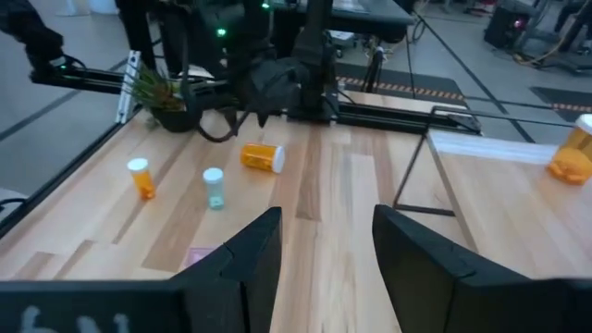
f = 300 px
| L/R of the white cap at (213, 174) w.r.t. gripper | left |
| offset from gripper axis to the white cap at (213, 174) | 13.2 cm to the left, 9.8 cm down |
